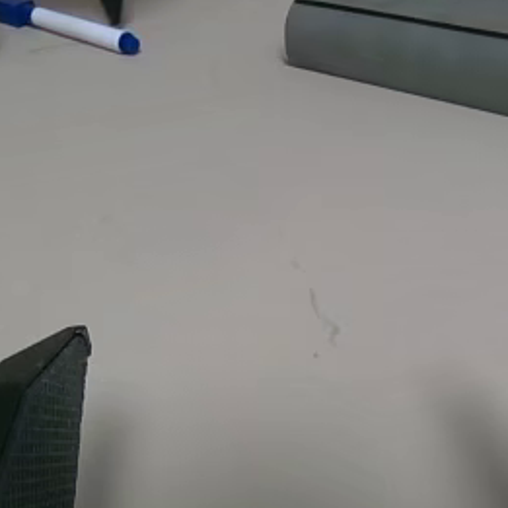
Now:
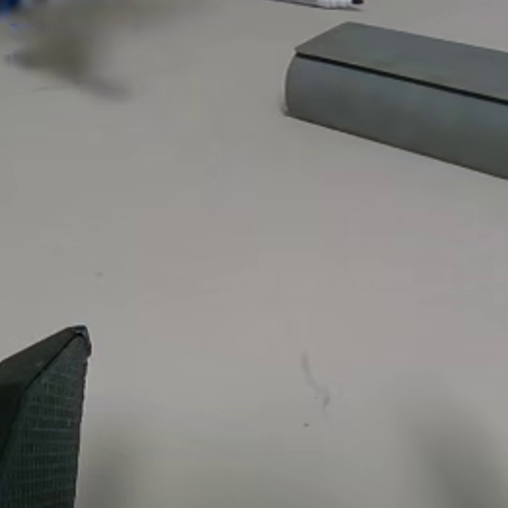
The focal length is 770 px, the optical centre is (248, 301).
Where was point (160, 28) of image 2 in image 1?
out of view
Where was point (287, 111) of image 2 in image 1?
[287, 60]
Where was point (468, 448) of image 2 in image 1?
[481, 374]
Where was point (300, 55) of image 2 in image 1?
[299, 1]
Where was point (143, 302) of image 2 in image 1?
[148, 245]
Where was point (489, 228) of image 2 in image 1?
[496, 165]
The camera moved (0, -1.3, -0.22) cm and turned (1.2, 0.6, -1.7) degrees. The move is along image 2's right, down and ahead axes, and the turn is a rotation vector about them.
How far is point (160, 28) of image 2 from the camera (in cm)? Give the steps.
Match in image 1: out of view, so can't triangulate
Depth by eye ≈ 42.7 cm
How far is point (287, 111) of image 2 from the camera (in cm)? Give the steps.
Match in image 1: (287, 60)
Lens distortion: small
Corrected for the turn = (287, 60) rotated by (-1.2, -0.6, 1.7) degrees = (286, 79)
Shift in y = 79 - 111 = -32 px
Pixels from centre = 79 - 301 = -222 px
Depth = (focal length * move down - pixels from centre * move ahead) / shift = (770 * (-1.3) - (-222) * (-0.22)) / (-32) = (-1001 - 48.84) / (-32) = -1049.84 / (-32) = 32.8 cm
